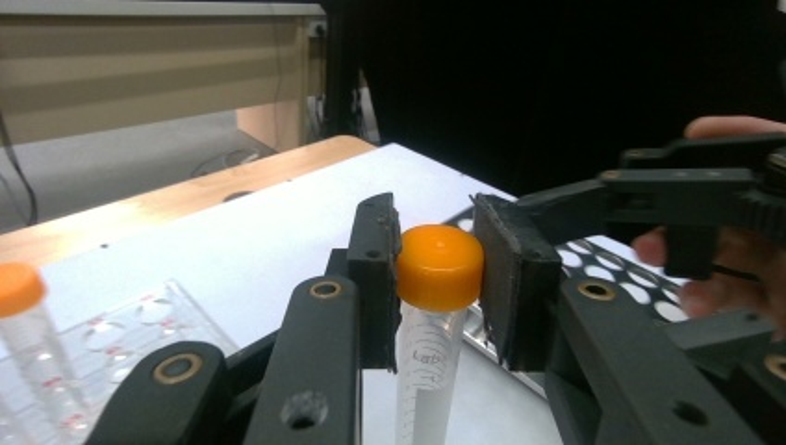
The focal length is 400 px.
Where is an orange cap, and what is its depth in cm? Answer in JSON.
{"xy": [23, 290], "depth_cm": 15.3}
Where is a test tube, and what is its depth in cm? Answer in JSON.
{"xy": [440, 256], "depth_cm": 9.1}
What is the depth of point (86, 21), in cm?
116.6
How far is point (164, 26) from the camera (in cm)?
131.0
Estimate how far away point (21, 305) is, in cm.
15.4
